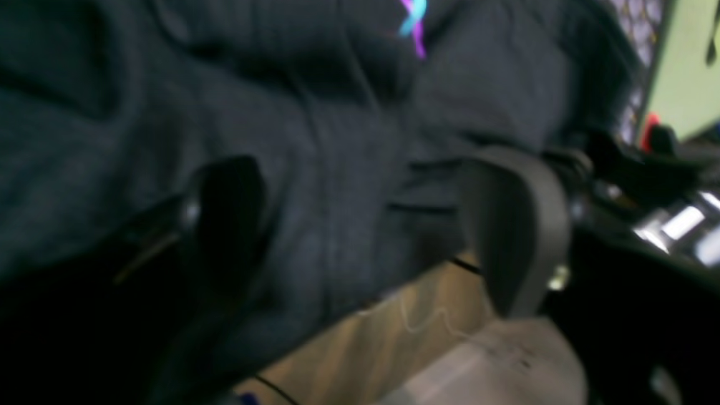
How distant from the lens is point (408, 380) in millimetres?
1491

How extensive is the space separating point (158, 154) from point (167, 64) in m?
0.032

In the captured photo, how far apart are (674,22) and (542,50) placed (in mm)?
235

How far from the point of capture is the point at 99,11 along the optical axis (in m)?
0.122

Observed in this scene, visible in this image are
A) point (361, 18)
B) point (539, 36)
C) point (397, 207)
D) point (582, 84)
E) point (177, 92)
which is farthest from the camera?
point (582, 84)

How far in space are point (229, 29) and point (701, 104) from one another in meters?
0.560

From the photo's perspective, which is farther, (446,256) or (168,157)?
(446,256)

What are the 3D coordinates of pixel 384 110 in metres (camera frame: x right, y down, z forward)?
(0.012, -0.044, 0.186)

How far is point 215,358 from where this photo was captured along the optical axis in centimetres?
16.5

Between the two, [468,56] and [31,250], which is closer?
[31,250]

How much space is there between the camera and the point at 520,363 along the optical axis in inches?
59.90

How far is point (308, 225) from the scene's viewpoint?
0.176 meters

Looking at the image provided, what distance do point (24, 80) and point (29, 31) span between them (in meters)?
0.015

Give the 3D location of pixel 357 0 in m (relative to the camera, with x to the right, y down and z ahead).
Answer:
(-0.001, -0.090, 0.171)

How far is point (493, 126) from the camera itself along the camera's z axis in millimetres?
216

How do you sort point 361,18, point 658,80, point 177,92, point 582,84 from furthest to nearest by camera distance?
point 658,80
point 582,84
point 361,18
point 177,92

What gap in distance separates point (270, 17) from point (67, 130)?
0.259 ft

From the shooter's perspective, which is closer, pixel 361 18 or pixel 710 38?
pixel 361 18

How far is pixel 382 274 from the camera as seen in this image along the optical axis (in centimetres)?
20.3

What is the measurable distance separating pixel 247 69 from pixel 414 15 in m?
0.090

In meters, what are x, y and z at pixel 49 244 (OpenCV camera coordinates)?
(-0.099, 0.013, 0.128)

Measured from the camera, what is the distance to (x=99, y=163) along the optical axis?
13.1cm

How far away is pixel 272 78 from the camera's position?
0.523 ft
